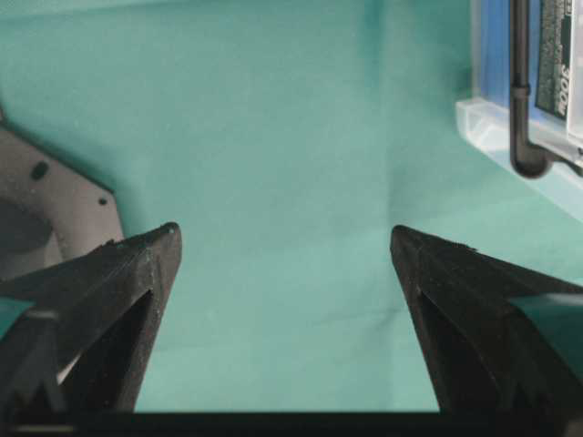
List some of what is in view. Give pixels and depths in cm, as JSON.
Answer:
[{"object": "case", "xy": [493, 128], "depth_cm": 36.2}]

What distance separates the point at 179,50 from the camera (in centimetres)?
35.8

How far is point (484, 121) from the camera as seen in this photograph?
368 millimetres

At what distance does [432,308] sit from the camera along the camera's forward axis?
0.140 meters

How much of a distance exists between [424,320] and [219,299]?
306 mm

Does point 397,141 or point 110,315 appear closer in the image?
point 110,315

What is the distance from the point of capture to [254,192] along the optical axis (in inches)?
15.84

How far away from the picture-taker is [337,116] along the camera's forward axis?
1.280ft

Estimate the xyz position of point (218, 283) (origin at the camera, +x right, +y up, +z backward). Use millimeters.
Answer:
(-47, -51, -426)

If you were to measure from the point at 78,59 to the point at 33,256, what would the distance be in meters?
0.125

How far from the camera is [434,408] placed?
51.0cm

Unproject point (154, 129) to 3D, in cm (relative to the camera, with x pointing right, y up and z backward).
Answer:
(-8.2, 5.5, -37.4)

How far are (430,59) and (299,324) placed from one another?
0.715 feet

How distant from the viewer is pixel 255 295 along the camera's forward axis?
17.14 inches

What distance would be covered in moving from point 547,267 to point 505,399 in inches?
16.31

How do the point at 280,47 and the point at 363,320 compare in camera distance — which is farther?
the point at 363,320

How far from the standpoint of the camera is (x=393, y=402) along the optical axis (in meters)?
0.500

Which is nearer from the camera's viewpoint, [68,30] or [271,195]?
[68,30]
